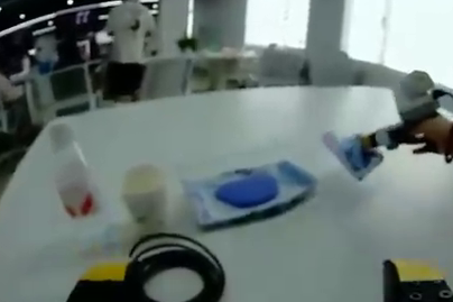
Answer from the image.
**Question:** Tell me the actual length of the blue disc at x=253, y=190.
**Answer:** Based on the photo, the length of the blue disc at x=253, y=190 is estimated at 10.4 cm.

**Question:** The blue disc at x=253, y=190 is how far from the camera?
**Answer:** In this image, the depth of the blue disc at x=253, y=190 is roughly 38.8 cm.

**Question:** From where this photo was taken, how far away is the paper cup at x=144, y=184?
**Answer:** The distance from the camera to the paper cup at x=144, y=184 is 26.8 cm.

